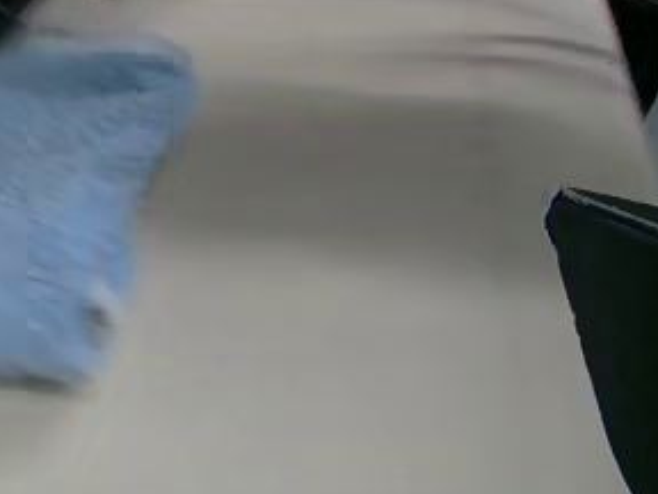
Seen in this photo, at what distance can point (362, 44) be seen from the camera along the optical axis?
15.55 inches

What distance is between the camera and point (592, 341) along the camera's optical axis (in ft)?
0.330

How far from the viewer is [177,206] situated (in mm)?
321

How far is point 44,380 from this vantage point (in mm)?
269

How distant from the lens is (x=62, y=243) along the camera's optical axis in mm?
304

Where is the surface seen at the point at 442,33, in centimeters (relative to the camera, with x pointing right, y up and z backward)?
(4.8, 9.4, -40.3)

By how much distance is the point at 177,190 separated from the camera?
327 millimetres

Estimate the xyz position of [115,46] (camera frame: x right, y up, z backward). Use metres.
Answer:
(-0.092, 0.087, -0.379)

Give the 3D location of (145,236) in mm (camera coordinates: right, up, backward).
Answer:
(-64, 3, -310)

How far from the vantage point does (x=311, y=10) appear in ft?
1.352

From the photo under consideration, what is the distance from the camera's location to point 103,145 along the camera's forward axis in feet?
1.115

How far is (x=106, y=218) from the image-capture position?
313 mm

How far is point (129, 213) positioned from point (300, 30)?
13.2 cm
